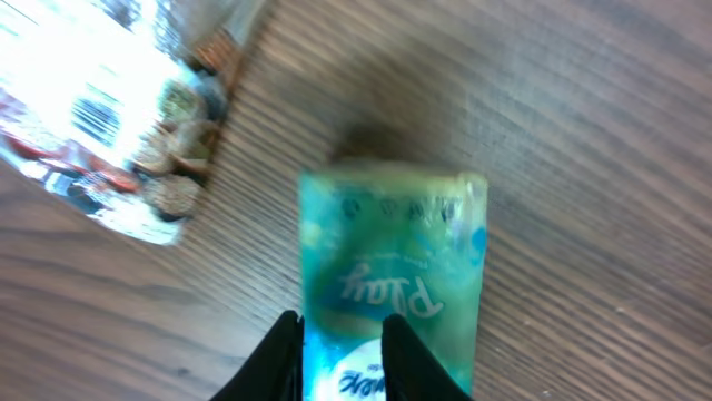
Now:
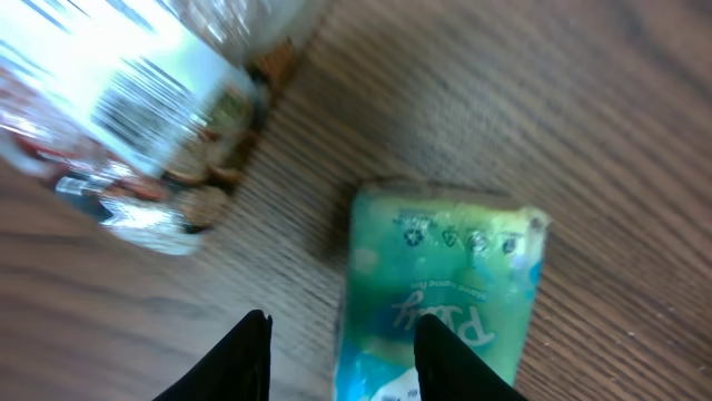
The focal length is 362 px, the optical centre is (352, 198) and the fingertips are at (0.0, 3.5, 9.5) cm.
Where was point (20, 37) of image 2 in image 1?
out of view
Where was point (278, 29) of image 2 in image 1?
[211, 20]
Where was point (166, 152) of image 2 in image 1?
[128, 144]
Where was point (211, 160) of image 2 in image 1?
[172, 151]
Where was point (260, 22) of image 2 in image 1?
[190, 15]
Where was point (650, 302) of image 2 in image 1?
[638, 274]
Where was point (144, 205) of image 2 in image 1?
[122, 196]
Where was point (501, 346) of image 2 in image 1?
[450, 318]
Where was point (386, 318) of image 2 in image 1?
[335, 291]
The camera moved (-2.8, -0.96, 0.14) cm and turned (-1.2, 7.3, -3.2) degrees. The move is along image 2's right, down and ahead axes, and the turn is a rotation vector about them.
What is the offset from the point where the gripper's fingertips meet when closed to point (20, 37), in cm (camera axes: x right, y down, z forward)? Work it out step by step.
In image 1: out of view, so can't triangulate
Depth by eye: about 7.6 cm
Right of the camera = (x - centre x) * depth / focal length = (20 - 352) * 7.6 / 362 = -7.0 cm
Down from the camera = (y - centre y) * depth / focal length = (37 - 198) * 7.6 / 362 = -3.4 cm
Offset = (right, down, depth) - fingertips = (-7.0, -3.4, 7.6) - (0.0, 3.5, 9.5) = (-7.0, -6.9, -1.9) cm
Between the fingers? no
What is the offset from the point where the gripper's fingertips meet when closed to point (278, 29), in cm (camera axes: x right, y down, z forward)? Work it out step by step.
In image 1: (211, 20)
Lens distortion: small
Corrected for the turn = (211, 20) rotated by (1.2, -7.3, 3.2) degrees = (164, -10)
Shift in x = 164 - 278 = -114 px
Pixels from centre = 164 - 352 = -188 px
Depth = (focal length * move right - pixels from centre * move ahead) / shift = (362 * (-2.8) - (-188) * 0.14) / (-114) = (-1013.6 - (-26.32)) / (-114) = -987.28 / (-114) = 8.7 cm
Right of the camera = (x - centre x) * depth / focal length = (278 - 352) * 8.7 / 362 = -1.8 cm
Down from the camera = (y - centre y) * depth / focal length = (29 - 198) * 8.7 / 362 = -4.1 cm
Offset = (right, down, depth) - fingertips = (-1.8, -4.1, 8.7) - (0.0, 3.5, 9.5) = (-1.8, -7.6, -0.8) cm
Between the fingers? no
